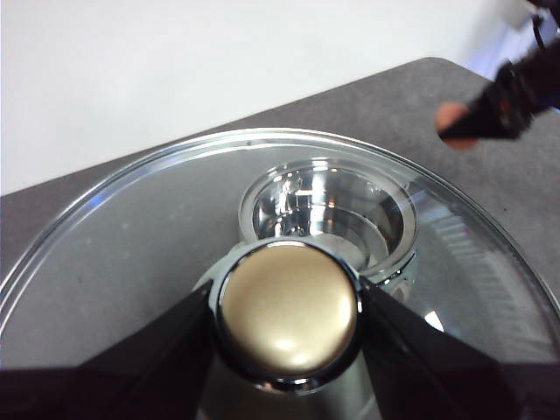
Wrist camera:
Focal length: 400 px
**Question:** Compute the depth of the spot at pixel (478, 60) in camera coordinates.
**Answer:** roughly 131.4cm

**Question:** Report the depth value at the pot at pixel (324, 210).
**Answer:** roughly 55.4cm

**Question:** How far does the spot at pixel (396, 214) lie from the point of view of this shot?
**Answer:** roughly 52.9cm

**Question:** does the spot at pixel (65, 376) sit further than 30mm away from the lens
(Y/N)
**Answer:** Y

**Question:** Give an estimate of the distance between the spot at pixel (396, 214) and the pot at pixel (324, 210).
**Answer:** roughly 9.8cm

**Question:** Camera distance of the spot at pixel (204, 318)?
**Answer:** roughly 10.8cm

